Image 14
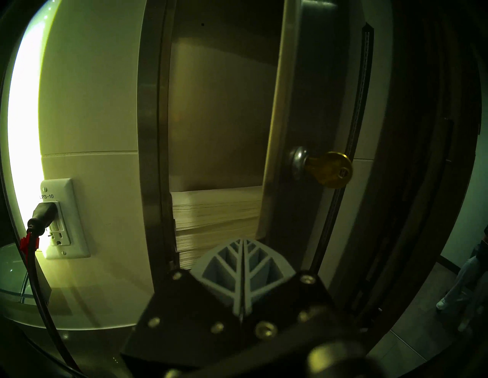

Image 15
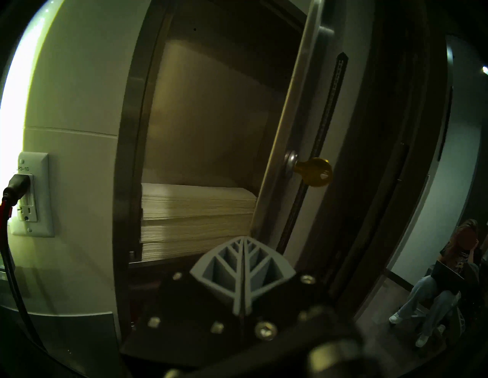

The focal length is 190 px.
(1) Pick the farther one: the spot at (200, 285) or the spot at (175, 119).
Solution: spot at (175, 119)
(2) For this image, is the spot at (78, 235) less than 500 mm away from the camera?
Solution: yes
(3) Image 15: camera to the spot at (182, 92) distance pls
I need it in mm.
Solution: 324
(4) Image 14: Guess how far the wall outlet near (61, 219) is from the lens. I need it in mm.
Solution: 199
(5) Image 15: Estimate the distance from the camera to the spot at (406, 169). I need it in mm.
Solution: 344
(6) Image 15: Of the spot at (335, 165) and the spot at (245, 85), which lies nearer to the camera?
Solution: spot at (245, 85)
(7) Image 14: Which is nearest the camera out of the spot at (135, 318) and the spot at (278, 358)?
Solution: spot at (278, 358)
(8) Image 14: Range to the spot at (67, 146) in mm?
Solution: 184
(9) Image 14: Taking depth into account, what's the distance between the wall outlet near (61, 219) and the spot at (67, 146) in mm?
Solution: 95
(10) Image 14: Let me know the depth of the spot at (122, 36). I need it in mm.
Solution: 168
